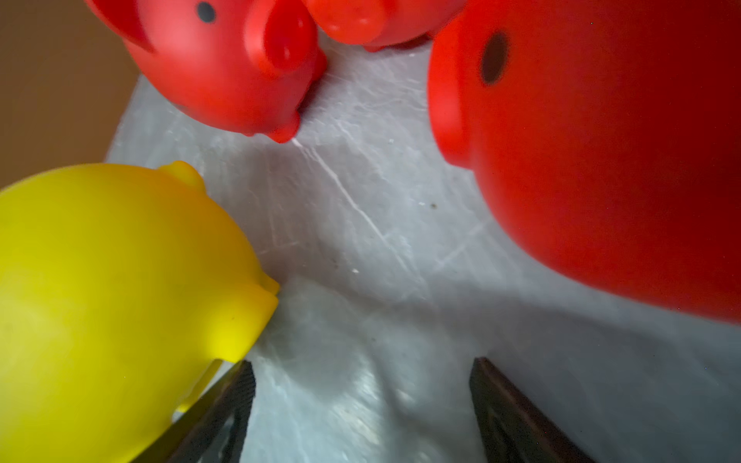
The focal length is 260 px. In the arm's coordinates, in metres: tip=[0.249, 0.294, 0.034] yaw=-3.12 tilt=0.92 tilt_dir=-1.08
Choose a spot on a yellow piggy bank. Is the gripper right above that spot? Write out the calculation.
Yellow piggy bank: at (137, 290)
Going straight down, the gripper lands at: (392, 365)
Offset right in the picture ≈ -0.044 m
Offset up in the picture ≈ 0.025 m
Picture right, in the arm's axes = (cos(yaw), sin(yaw)) = (cos(-3.12), sin(-3.12)) = (-1.000, -0.022)
Picture up, in the arm's axes = (-sin(yaw), cos(yaw)) = (0.022, -1.000)
Move = offset right × picture right + offset up × picture up = -0.044 × (-1.000, -0.022) + 0.025 × (0.022, -1.000) = (0.045, -0.024) m
Goal = tip + move = (0.249, 0.294) + (0.045, -0.024) = (0.294, 0.270) m
Length of the move = √(0.045² + (-0.024)²) = 0.051 m
Lined up (within 0.02 m)? 0.051 ≥ 0.02, so no
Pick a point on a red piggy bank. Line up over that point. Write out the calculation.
Red piggy bank: at (232, 58)
Going straight down, the gripper lands at: (392, 365)
Offset right in the picture ≈ -0.049 m
Offset up in the picture ≈ 0.128 m
Picture right, in the arm's axes = (cos(yaw), sin(yaw)) = (cos(-3.12), sin(-3.12)) = (-1.000, -0.022)
Picture up, in the arm's axes = (-sin(yaw), cos(yaw)) = (0.022, -1.000)
Move = offset right × picture right + offset up × picture up = -0.049 × (-1.000, -0.022) + 0.128 × (0.022, -1.000) = (0.052, -0.127) m
Goal = tip + move = (0.249, 0.294) + (0.052, -0.127) = (0.301, 0.167) m
Length of the move = √(0.052² + (-0.127)²) = 0.137 m
Lined up before the move (within 0.02 m)? 0.137 ≥ 0.02, so no
